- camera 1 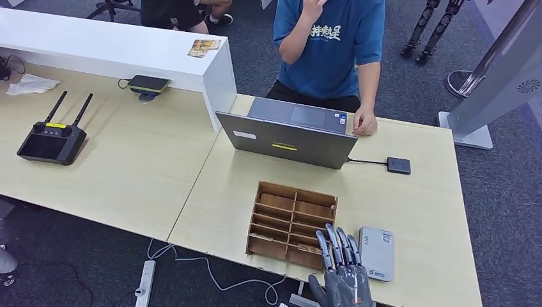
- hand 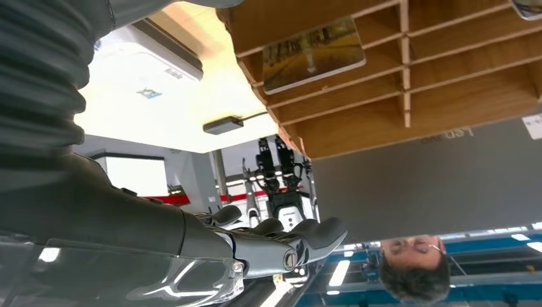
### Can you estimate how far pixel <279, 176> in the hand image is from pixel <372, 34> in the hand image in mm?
about 2361 mm

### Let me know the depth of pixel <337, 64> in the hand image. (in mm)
about 138 mm

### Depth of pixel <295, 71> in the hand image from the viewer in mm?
about 148 mm

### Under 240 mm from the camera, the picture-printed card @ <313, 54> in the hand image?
yes

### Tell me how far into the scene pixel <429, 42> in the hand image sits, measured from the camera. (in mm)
about 179 mm

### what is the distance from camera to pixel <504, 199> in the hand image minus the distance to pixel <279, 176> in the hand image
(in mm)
about -2206 mm

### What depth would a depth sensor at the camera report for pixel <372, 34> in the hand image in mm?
about 168 mm

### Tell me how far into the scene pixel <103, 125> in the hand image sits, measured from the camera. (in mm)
about 459 mm

